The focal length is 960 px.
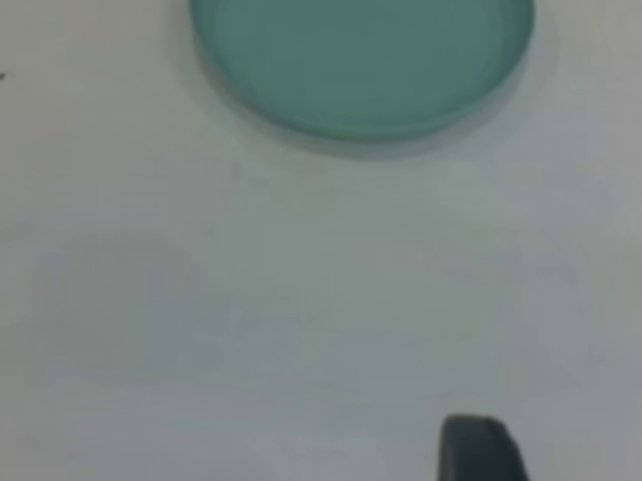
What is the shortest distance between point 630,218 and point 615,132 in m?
0.057

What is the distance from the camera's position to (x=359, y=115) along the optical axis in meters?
0.544

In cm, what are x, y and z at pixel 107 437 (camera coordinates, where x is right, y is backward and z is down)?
(-9.9, -44.3, 9.1)

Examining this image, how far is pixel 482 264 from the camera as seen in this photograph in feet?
1.647

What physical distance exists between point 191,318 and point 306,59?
17.7cm

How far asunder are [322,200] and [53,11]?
212 mm

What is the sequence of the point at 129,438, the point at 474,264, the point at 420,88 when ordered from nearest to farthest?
the point at 129,438
the point at 474,264
the point at 420,88

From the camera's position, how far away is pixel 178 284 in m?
0.487

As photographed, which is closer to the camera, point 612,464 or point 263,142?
point 612,464

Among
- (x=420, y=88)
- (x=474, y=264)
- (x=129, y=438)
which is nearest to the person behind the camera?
(x=129, y=438)

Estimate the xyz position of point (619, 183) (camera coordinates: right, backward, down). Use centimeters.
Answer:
(15.9, -53.3, -3.1)

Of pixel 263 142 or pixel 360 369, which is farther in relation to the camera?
pixel 263 142

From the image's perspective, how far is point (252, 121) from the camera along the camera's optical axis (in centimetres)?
54.4

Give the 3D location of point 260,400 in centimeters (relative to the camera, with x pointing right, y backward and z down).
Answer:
(-2.9, -45.6, 7.6)

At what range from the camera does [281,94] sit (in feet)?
1.800

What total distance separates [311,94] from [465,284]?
0.143 metres

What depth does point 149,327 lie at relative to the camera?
1.553 ft

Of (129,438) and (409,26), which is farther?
(409,26)

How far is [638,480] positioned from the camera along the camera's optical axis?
0.446m

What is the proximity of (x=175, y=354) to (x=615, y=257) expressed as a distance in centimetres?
23.0

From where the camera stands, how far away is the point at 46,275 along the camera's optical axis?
0.486 meters

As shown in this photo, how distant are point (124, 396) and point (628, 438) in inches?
9.25

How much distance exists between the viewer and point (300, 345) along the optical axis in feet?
1.550
